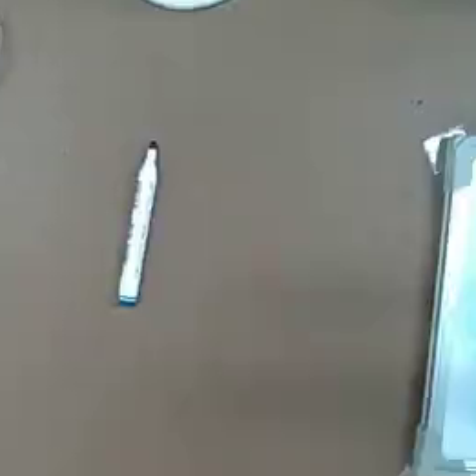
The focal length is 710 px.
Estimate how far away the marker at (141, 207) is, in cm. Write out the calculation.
Actual span ~ 13.6 cm
Endpoints: (126, 306), (152, 143)
Span in the image = sqrt((152 - 126)**2 + (306 - 143)**2) = 165 px
Depth = focal length * actual span / span in the image = 710 * 13.6 / 165 = 58.5 cm
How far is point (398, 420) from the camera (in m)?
0.623
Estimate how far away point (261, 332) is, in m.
0.611
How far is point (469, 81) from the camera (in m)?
0.581
